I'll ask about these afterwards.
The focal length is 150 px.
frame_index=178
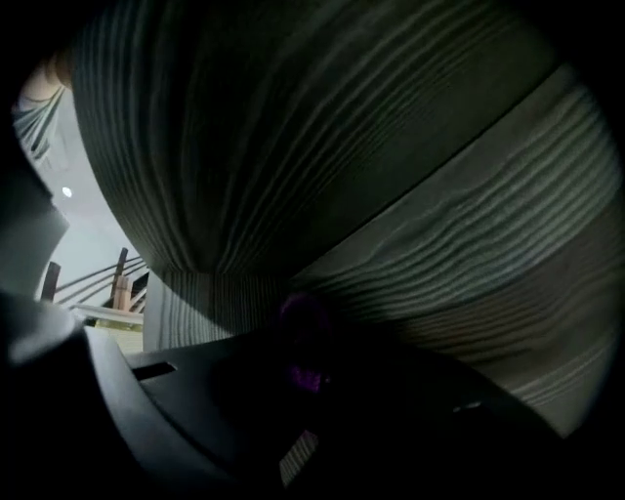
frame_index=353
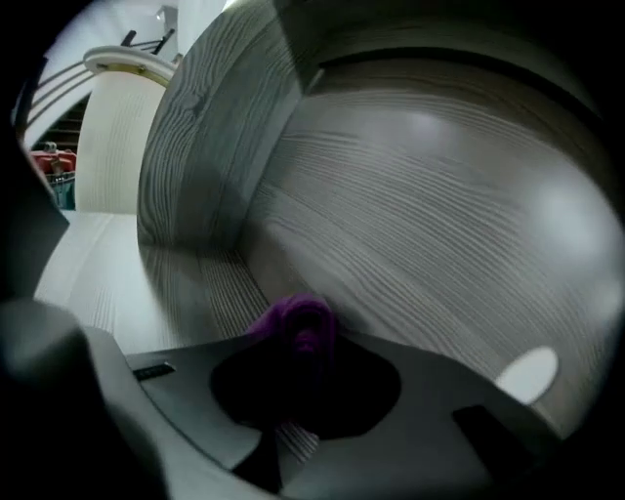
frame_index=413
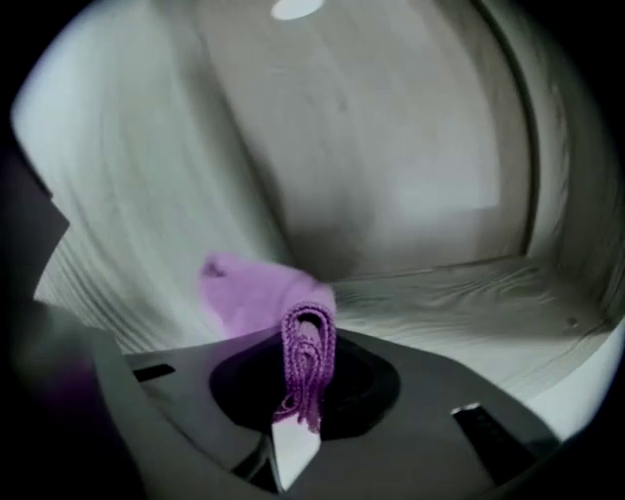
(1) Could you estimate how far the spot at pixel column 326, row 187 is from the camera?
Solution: Close to 11.7 centimeters.
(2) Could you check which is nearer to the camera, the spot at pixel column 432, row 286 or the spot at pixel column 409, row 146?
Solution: The spot at pixel column 409, row 146 is nearer.
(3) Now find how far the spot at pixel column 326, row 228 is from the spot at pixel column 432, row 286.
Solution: 11.5 centimeters
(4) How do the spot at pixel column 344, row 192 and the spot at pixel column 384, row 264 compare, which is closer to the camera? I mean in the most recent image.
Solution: The spot at pixel column 344, row 192 is closer.
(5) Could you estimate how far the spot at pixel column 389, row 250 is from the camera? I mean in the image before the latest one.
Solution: It's 6.9 centimeters away.
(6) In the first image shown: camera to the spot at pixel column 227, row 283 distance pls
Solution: Looks like 10.8 centimeters.
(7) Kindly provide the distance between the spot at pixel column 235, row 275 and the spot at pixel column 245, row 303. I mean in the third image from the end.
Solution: approx 2.4 centimeters
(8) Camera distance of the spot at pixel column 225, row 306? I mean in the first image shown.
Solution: Close to 9.9 centimeters.
